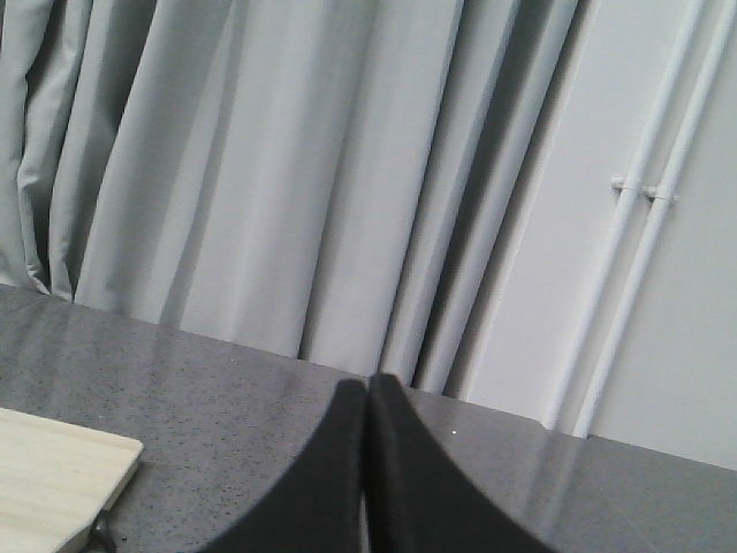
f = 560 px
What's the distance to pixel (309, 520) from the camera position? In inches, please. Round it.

approx. 3 in

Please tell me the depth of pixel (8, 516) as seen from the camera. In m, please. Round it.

approx. 0.31 m

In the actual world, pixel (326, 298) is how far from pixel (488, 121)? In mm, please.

approx. 326 mm

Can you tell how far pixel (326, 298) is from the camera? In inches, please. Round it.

approx. 30 in

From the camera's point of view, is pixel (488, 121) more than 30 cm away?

yes

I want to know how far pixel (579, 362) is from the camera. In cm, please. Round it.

approx. 79 cm

